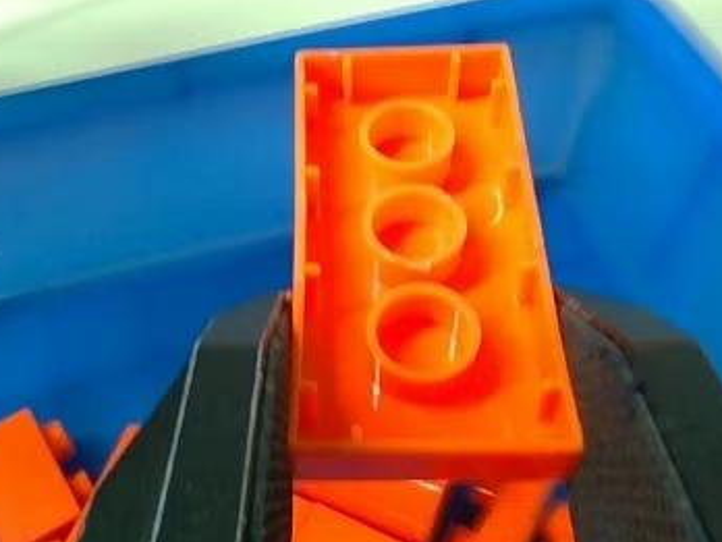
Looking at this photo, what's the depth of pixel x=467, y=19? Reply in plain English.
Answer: Along the camera's viewing axis, pixel x=467, y=19 is 0.199 meters out.
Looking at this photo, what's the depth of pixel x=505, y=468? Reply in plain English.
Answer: Along the camera's viewing axis, pixel x=505, y=468 is 0.088 meters out.
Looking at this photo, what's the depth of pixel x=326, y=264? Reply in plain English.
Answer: Along the camera's viewing axis, pixel x=326, y=264 is 0.101 meters out.
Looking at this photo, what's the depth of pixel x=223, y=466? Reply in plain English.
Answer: Along the camera's viewing axis, pixel x=223, y=466 is 0.065 meters out.
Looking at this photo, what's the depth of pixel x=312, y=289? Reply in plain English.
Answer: Along the camera's viewing axis, pixel x=312, y=289 is 0.097 meters out.
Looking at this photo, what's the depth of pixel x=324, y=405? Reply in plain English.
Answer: Along the camera's viewing axis, pixel x=324, y=405 is 0.090 meters out.
